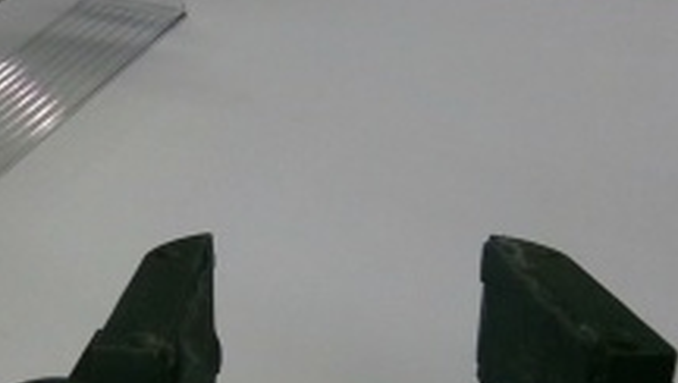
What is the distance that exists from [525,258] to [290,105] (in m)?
0.25

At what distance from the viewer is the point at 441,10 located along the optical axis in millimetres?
369

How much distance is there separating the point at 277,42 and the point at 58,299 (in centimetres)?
18.5

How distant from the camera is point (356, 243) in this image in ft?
0.86

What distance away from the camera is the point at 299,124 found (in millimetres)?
323

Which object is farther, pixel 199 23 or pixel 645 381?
pixel 199 23

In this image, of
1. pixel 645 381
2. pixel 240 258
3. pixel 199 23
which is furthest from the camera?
pixel 199 23

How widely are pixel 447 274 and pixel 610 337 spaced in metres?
0.17

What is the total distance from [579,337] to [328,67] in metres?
0.29

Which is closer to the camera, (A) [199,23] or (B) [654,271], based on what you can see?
(B) [654,271]

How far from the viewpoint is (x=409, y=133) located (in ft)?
1.00

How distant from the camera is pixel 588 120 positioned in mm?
289

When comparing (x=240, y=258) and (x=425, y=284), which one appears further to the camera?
(x=240, y=258)

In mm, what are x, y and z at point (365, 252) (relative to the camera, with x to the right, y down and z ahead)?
(10, 23, 259)

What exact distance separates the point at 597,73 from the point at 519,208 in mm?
87

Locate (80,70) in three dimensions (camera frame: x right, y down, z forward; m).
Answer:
(-0.151, -0.070, 0.394)

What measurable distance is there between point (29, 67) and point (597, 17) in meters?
0.32

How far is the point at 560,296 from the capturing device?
0.271 ft

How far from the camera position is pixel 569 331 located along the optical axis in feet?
0.25

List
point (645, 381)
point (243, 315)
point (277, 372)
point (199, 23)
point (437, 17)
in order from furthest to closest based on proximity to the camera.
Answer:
1. point (199, 23)
2. point (437, 17)
3. point (243, 315)
4. point (277, 372)
5. point (645, 381)

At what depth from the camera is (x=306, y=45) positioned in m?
0.37

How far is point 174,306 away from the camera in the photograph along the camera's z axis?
8.0 centimetres

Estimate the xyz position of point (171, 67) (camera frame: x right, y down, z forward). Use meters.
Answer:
(-0.094, -0.069, 0.381)
